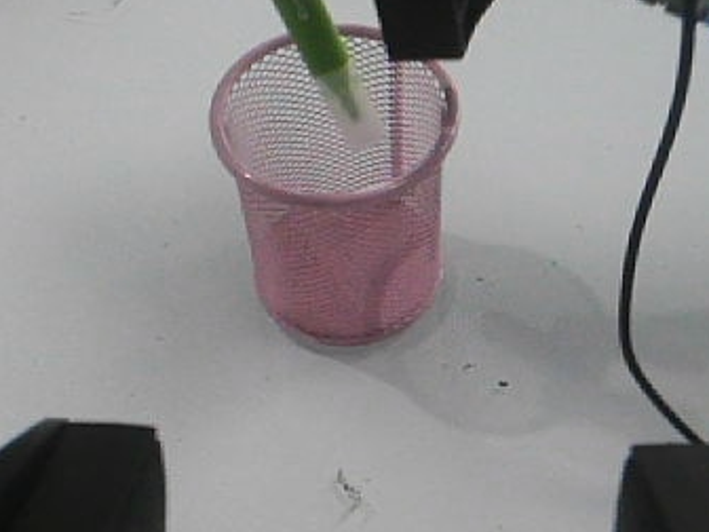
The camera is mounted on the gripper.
Camera distance of the holder seen at (332, 207) in cm? Reply in plain English. 34.6 cm or so.
Depth reading at the spot at pixel (585, 501) in cm? Reply in plain English. 38.3 cm or so.
Check which of the spot at pixel (511, 326) and the spot at pixel (17, 528) is farther from the camera. Reply in plain English. The spot at pixel (511, 326), I'd say.
i need the depth for the spot at pixel (68, 501)
Answer in cm. Reply in plain English. Estimated at 10.0 cm.
Is the spot at pixel (110, 134) in excess of 40 cm from the lens? Return a boolean. true
How far is the spot at pixel (39, 178) from where the picture was taken in cm? Reply in plain English. That's 49.2 cm.
Looking at this photo, what's the depth of the spot at pixel (72, 364) in cm? Reply in plain English. 43.1 cm.
